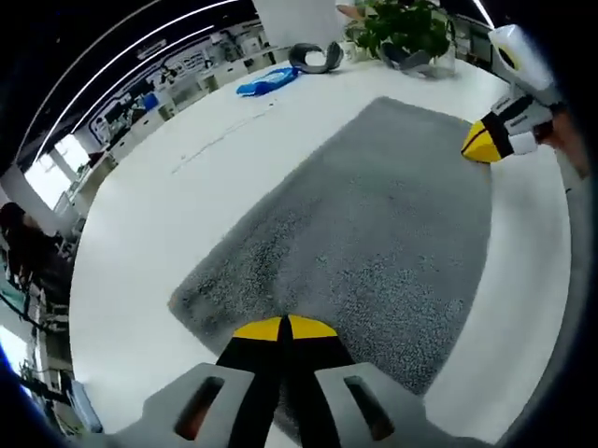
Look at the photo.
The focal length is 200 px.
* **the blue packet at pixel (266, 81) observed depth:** 401 mm
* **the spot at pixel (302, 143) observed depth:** 233 mm
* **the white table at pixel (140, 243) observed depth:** 220 mm
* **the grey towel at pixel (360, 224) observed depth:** 130 mm
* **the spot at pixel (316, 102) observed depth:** 306 mm
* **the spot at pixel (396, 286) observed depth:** 102 mm
